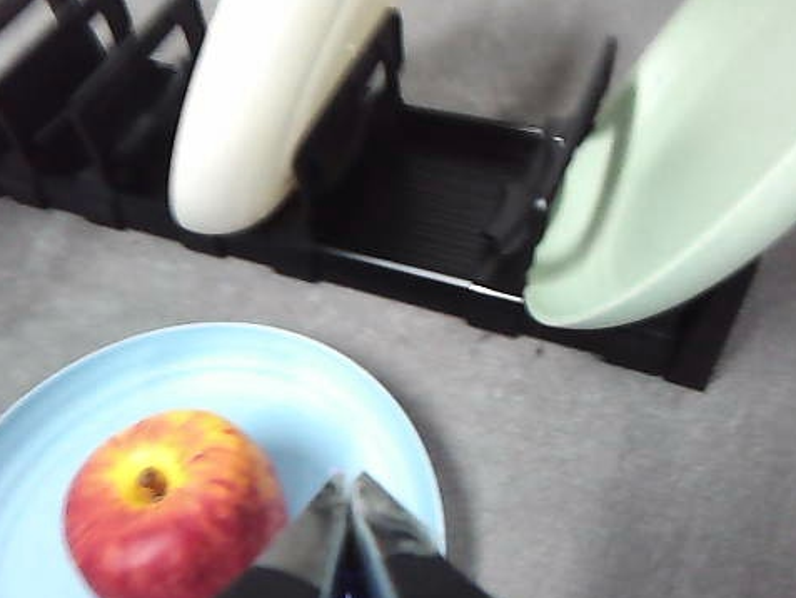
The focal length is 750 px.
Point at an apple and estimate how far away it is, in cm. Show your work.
Location: (176, 503)
Edge pixels: (91, 587), (245, 434)
Apparent size = sqrt((245 - 91)**2 + (587 - 434)**2) = 217 px
Actual size ~ 6.5 cm
Distance from the camera = focal length * actual size / apparent size = 750 * 6.5 / 217 = 22.5 cm
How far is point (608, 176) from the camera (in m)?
0.352
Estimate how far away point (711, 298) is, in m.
0.263
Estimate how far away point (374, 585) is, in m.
0.096
